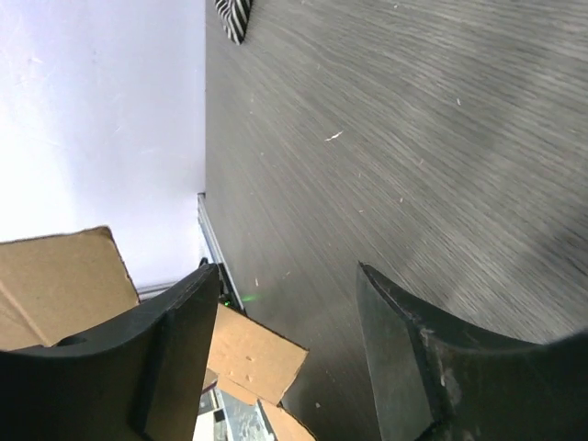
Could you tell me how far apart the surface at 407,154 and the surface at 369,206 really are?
4.9 cm
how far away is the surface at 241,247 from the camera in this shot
55.9 cm
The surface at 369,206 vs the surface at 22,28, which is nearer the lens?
The surface at 369,206
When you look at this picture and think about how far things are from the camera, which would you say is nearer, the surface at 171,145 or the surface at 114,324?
The surface at 114,324
